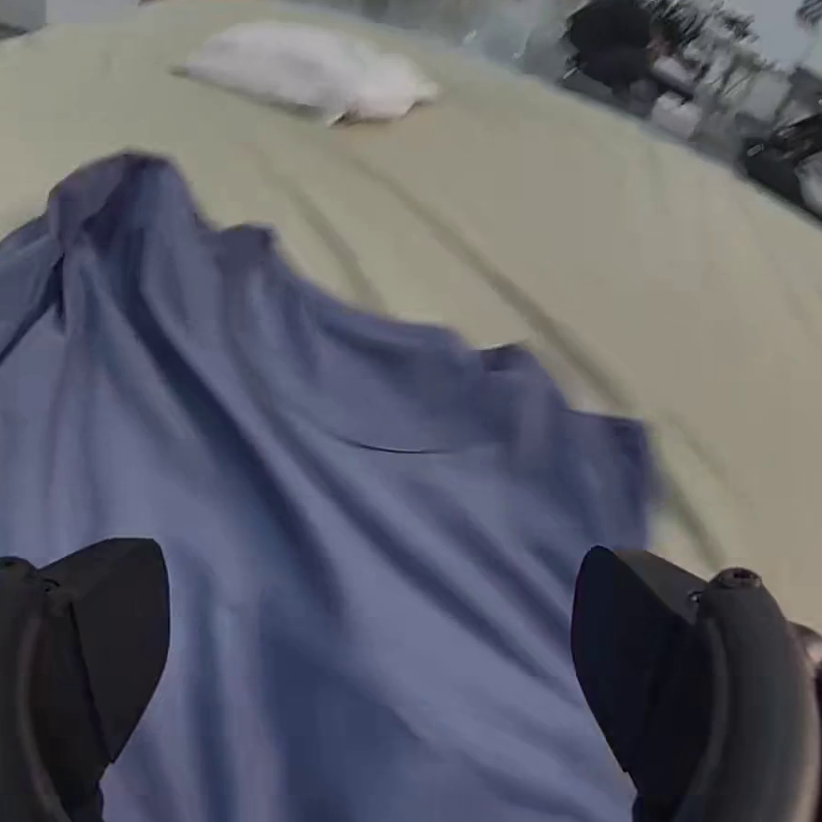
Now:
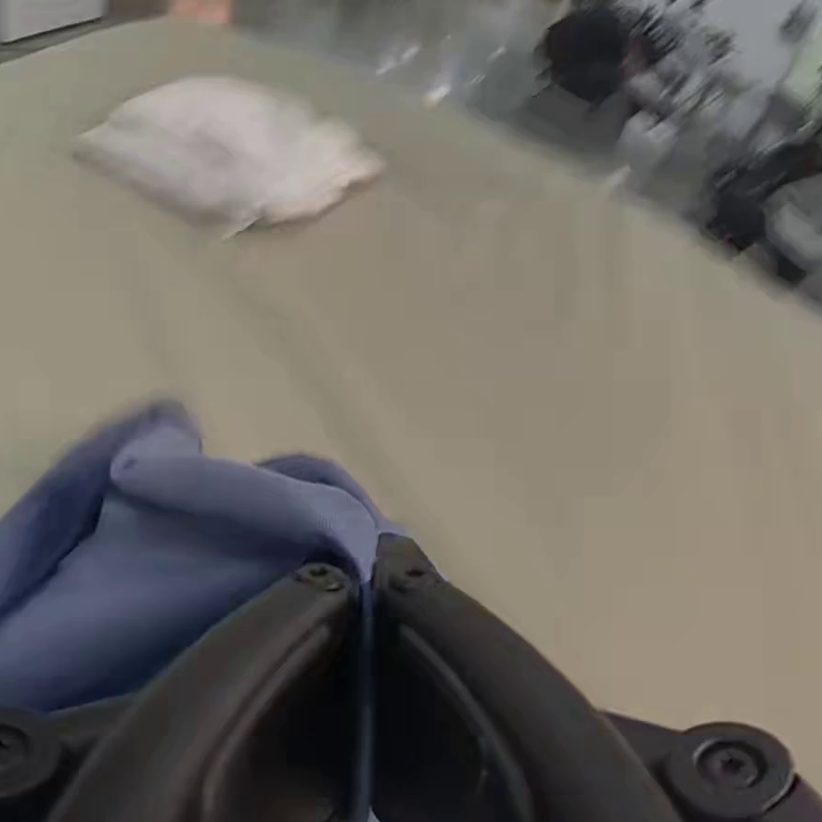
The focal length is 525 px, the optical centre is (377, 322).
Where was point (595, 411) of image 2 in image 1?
[659, 268]
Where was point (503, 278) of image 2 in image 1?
[563, 172]
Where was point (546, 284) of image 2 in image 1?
[601, 181]
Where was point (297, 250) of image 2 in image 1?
[386, 138]
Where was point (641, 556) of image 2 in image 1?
[720, 375]
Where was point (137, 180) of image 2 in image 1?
[236, 86]
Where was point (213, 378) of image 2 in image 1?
[332, 209]
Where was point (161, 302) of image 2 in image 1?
[276, 162]
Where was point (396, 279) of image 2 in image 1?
[474, 163]
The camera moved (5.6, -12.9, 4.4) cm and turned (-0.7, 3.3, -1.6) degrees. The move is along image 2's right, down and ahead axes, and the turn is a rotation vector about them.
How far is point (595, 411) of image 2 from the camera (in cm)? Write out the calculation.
Match in image 1: (659, 268)
Lens distortion: too large to triangulate
Depth ≈ 43.1 cm
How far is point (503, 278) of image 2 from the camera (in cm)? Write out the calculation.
Match in image 1: (563, 172)
Lens distortion: too large to triangulate
Depth ≈ 53.0 cm
